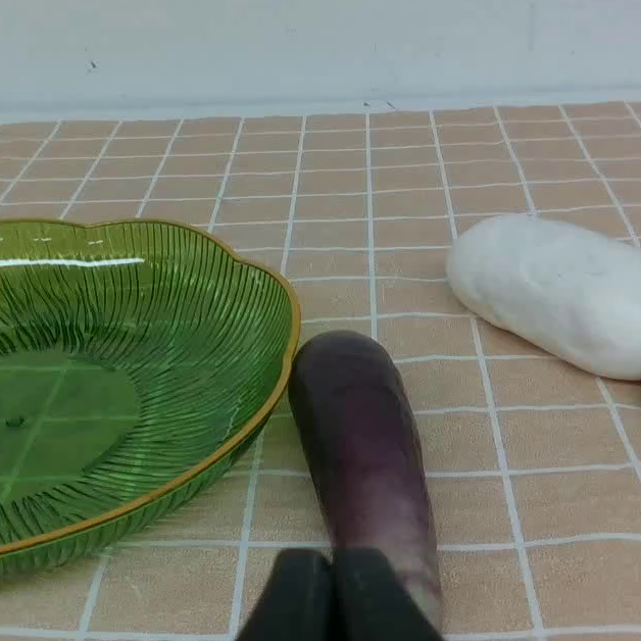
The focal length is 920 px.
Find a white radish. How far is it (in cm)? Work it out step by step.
Position in the image: (559, 283)
Opposite edges: (545, 350), (602, 235)
Size in pixels = √((602 - 545)² + (350 - 235)²) = 128 px
True size ≈ 5.6 cm
Distance from the camera = focal length · true size / size in pixels = 920 · 5.6 / 128 = 40.2 cm
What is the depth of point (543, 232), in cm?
42.5
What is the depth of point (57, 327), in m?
0.455
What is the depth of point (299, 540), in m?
0.330
